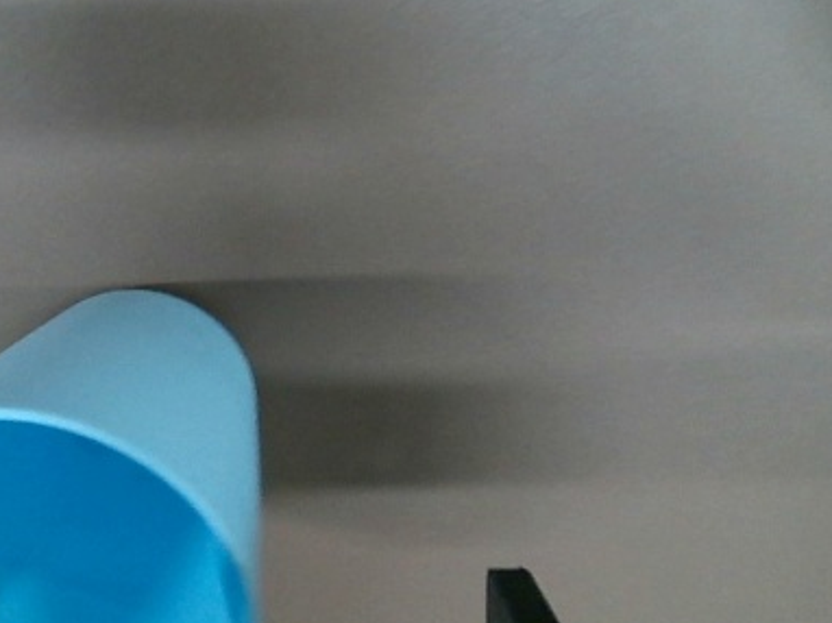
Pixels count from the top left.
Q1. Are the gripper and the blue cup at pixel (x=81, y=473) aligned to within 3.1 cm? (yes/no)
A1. no

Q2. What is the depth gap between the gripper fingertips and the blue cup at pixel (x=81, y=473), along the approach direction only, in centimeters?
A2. 5.1 cm

